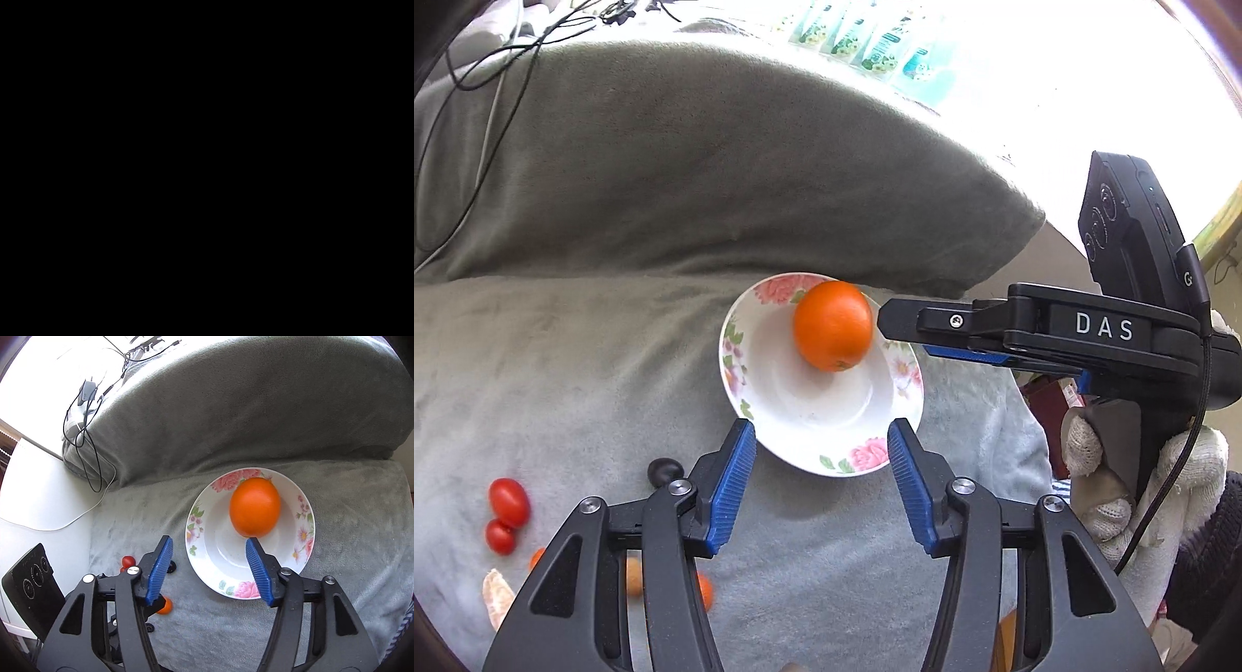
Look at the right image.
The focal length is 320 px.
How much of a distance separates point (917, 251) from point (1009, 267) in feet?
0.765

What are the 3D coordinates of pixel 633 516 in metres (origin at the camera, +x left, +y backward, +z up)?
(0.051, -0.066, -0.047)

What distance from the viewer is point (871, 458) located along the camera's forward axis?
0.734ft

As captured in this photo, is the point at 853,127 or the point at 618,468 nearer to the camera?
the point at 618,468

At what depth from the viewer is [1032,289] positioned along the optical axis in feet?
0.252

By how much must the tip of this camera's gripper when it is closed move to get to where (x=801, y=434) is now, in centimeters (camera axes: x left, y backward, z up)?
(1.5, -9.6, -3.1)

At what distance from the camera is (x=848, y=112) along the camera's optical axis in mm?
192

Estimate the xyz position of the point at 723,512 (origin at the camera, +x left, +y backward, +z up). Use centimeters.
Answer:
(2.7, -7.5, -4.6)

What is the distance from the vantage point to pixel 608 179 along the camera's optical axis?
179 mm

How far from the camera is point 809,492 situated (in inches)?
8.48

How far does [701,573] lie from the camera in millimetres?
154

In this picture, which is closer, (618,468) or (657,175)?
(618,468)

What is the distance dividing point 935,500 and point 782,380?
18.9 centimetres

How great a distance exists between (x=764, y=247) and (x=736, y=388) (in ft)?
0.509

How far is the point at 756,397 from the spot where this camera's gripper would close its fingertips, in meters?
0.101

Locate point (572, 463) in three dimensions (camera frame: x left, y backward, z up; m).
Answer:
(0.163, -0.150, -0.079)

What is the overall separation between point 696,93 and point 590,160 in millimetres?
93

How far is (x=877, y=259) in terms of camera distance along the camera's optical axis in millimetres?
350

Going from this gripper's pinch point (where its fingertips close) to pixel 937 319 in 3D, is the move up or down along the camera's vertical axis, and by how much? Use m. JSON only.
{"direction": "up", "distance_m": 0.044}

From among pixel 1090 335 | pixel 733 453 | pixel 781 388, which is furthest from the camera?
pixel 781 388

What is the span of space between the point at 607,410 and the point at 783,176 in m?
0.223

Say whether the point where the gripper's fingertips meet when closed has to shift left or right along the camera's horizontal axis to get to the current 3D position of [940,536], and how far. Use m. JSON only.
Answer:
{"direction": "right", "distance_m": 0.029}

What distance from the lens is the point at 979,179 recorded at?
0.269m

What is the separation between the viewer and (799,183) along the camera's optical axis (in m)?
0.243

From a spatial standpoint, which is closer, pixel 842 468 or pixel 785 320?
pixel 842 468

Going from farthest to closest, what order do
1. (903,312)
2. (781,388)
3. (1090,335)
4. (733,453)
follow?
(781,388) → (903,312) → (733,453) → (1090,335)

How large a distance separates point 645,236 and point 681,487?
0.814ft
